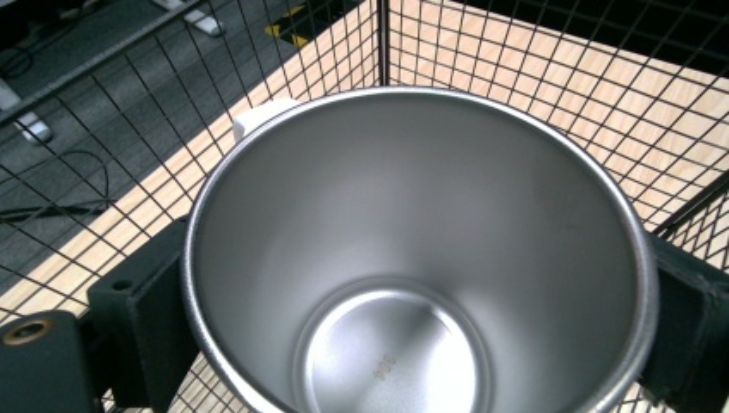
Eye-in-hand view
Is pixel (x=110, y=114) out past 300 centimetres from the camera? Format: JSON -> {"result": false}
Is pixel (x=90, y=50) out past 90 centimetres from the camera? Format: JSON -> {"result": true}
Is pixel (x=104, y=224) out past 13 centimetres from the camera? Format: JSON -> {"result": true}
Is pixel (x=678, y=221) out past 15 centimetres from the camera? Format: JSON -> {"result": true}
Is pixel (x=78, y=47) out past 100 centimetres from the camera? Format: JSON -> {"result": true}
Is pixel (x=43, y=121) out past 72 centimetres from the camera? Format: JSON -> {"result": true}
